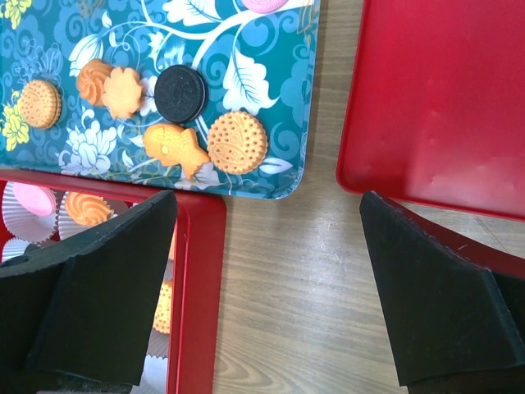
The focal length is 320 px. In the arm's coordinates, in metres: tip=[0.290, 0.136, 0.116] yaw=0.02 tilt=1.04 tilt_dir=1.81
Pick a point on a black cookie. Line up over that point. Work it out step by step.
Black cookie: at (181, 94)
Spot straight below the gripper: (312, 235)
Offset right in the image: about -0.093 m
Offset up in the image: about 0.111 m
Image right, in the arm's axes = (cos(yaw), sin(yaw)) = (cos(0.02), sin(0.02)) = (1.000, 0.020)
Image up, in the arm's axes = (-sin(yaw), cos(yaw)) = (-0.020, 1.000)
Move = offset right * image right + offset up * image up = -0.093 * (1.000, 0.020) + 0.111 * (-0.020, 1.000) = (-0.095, 0.109) m
Goal = tip + move = (0.290, 0.136) + (-0.095, 0.109) = (0.195, 0.245) m
Length of the move = sqrt((-0.095)^2 + 0.109^2) = 0.145 m
Lined up already (within 0.02 m)? 0.145 >= 0.02, so no
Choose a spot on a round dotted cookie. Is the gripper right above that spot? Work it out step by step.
Round dotted cookie: at (238, 139)
Spot straight below the gripper: (312, 235)
Offset right in the image: about -0.048 m
Offset up in the image: about 0.072 m
Image right, in the arm's axes = (cos(yaw), sin(yaw)) = (cos(0.02), sin(0.02)) = (1.000, 0.020)
Image up, in the arm's axes = (-sin(yaw), cos(yaw)) = (-0.020, 1.000)
Move = offset right * image right + offset up * image up = -0.048 * (1.000, 0.020) + 0.072 * (-0.020, 1.000) = (-0.049, 0.071) m
Goal = tip + move = (0.290, 0.136) + (-0.049, 0.071) = (0.241, 0.207) m
Length of the move = sqrt((-0.049)^2 + 0.071^2) = 0.086 m
Lined up (within 0.02 m)? 0.086 >= 0.02, so no
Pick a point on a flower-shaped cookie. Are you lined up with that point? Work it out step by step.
Flower-shaped cookie: at (123, 89)
Spot straight below the gripper: (312, 235)
Offset right in the image: about -0.150 m
Offset up in the image: about 0.124 m
Image right, in the arm's axes = (cos(yaw), sin(yaw)) = (cos(0.02), sin(0.02)) = (1.000, 0.020)
Image up, in the arm's axes = (-sin(yaw), cos(yaw)) = (-0.020, 1.000)
Move = offset right * image right + offset up * image up = -0.150 * (1.000, 0.020) + 0.124 * (-0.020, 1.000) = (-0.152, 0.121) m
Goal = tip + move = (0.290, 0.136) + (-0.152, 0.121) = (0.138, 0.257) m
Length of the move = sqrt((-0.152)^2 + 0.121^2) = 0.194 m
Lined up (within 0.02 m)? 0.194 >= 0.02, so no
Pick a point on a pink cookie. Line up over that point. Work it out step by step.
Pink cookie: at (38, 200)
Spot straight below the gripper: (312, 235)
Offset right in the image: about -0.271 m
Offset up in the image: about 0.036 m
Image right, in the arm's axes = (cos(yaw), sin(yaw)) = (cos(0.02), sin(0.02)) = (1.000, 0.020)
Image up, in the arm's axes = (-sin(yaw), cos(yaw)) = (-0.020, 1.000)
Move = offset right * image right + offset up * image up = -0.271 * (1.000, 0.020) + 0.036 * (-0.020, 1.000) = (-0.272, 0.031) m
Goal = tip + move = (0.290, 0.136) + (-0.272, 0.031) = (0.018, 0.167) m
Length of the move = sqrt((-0.272)^2 + 0.031^2) = 0.274 m
Lined up already (within 0.02 m)? 0.274 >= 0.02, so no
